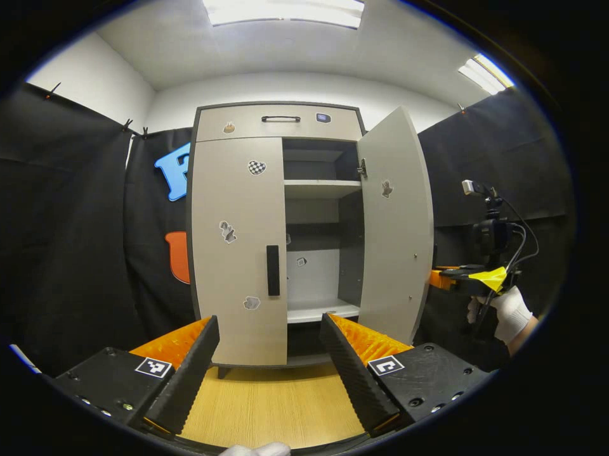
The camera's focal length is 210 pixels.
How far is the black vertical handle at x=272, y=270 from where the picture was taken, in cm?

48.6

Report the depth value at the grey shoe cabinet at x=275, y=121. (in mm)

503

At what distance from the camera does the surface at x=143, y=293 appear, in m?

0.749

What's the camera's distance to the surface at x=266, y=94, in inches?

44.0

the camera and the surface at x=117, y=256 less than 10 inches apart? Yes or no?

no

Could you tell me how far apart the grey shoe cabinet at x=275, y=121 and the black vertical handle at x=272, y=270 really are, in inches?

18.6

